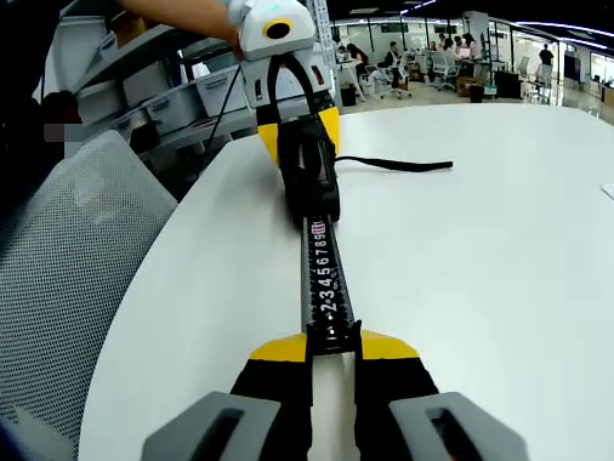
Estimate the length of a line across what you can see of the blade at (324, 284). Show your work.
Actual size ≈ 2.5 cm
Opposite edges: (303, 286), (345, 283)
Size in the image = √((345 - 303)² + (286 - 283)²) = 42 px
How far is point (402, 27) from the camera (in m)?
4.745
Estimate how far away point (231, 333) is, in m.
0.147
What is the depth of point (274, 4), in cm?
18.7
